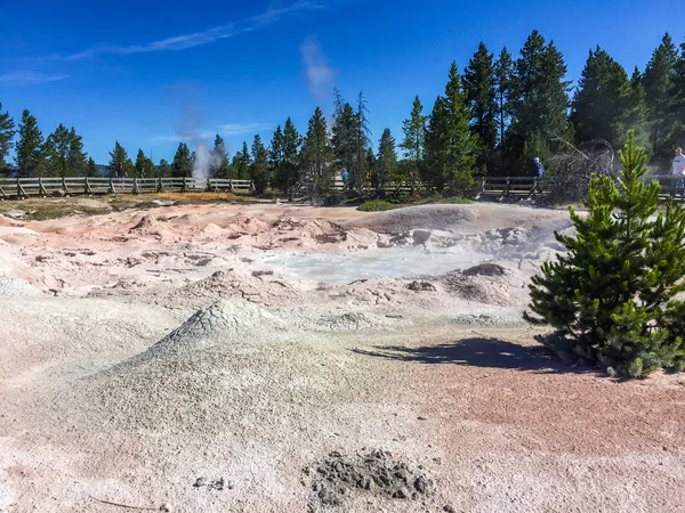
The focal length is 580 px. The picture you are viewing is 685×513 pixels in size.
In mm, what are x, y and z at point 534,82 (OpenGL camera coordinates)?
(12215, 11055, -37094)

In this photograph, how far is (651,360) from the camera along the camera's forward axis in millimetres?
6055

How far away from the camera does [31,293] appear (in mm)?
10008

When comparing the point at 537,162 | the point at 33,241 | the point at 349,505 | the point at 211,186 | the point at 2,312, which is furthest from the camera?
the point at 211,186

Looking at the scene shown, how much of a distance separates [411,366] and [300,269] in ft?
29.0

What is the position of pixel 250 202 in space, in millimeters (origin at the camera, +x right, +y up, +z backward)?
(-5408, 3191, -34375)

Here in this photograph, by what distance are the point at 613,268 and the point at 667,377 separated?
128 cm

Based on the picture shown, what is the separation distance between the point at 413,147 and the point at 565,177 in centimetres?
1473

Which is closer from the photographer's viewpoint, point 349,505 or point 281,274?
point 349,505

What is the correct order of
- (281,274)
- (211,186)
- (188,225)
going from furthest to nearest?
(211,186)
(188,225)
(281,274)

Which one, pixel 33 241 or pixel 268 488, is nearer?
pixel 268 488

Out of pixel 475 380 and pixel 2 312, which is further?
pixel 2 312

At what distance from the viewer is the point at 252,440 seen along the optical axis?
4.79 meters

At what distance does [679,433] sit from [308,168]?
34.3 m

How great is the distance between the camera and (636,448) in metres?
4.54

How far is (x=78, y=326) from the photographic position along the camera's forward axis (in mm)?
8164

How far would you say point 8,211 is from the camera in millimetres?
25688

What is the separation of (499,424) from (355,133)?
32.8 metres

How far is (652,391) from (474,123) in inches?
1415

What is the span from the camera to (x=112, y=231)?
20.3 m

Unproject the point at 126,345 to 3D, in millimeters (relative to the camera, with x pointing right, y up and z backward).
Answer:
(-2937, -1217, -7930)

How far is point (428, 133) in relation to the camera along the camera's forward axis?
2891cm

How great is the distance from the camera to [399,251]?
18.0 m
